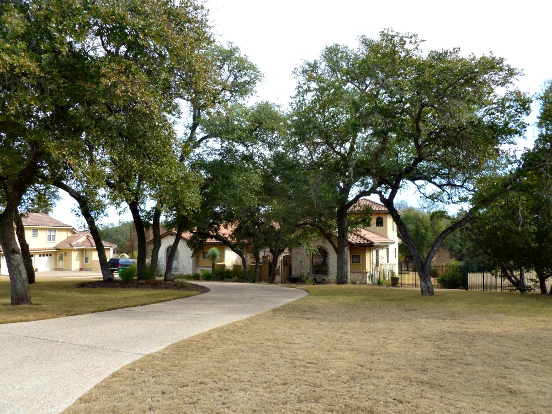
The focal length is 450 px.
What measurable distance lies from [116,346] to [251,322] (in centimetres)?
329

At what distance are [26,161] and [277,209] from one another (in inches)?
459

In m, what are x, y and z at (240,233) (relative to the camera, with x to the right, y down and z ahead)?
(-2.05, 1.53, 26.02)

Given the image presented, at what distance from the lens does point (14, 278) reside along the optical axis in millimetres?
12617

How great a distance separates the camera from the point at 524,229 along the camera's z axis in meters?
16.3

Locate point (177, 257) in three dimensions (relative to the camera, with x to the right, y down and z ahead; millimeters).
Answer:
(-8429, 4321, 38125)

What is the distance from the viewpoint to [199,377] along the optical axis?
5.75 m

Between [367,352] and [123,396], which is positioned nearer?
[123,396]

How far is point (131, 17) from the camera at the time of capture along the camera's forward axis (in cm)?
1110

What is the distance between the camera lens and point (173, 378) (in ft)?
18.8

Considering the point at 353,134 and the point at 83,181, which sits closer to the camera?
the point at 83,181

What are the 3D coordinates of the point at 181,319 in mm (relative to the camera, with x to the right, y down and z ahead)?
(-2242, 2660, 10555)

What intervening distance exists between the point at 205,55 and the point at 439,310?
10.8m

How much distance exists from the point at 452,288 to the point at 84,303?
19.7 metres

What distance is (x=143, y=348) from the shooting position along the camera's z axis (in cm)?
743

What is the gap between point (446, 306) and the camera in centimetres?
1353

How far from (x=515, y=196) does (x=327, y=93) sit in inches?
325

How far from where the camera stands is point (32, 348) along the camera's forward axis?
7.41 m

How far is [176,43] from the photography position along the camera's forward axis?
11727 millimetres

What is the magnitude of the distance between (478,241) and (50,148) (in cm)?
1762

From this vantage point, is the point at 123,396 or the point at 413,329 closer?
the point at 123,396

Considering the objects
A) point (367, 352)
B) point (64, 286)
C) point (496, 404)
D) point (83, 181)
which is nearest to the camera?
point (496, 404)

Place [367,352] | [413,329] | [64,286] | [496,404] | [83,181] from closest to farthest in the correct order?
[496,404], [367,352], [413,329], [83,181], [64,286]
